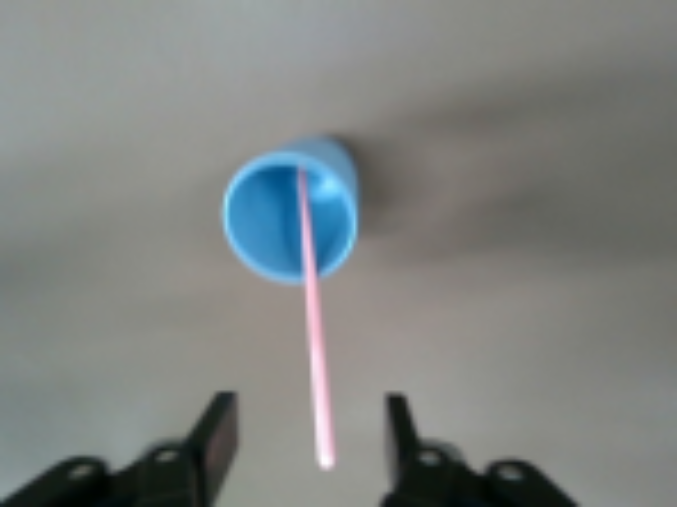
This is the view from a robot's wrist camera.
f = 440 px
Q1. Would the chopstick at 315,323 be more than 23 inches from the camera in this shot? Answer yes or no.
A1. No

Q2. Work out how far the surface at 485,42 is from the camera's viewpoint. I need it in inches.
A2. ~11.4 inches

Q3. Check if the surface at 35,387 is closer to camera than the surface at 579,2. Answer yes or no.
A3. No

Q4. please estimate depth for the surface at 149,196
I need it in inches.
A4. ~14.7 inches

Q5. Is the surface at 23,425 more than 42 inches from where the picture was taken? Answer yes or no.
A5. No

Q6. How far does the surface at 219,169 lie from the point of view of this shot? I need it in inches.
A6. ~14.0 inches

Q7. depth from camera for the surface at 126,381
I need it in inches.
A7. ~19.0 inches

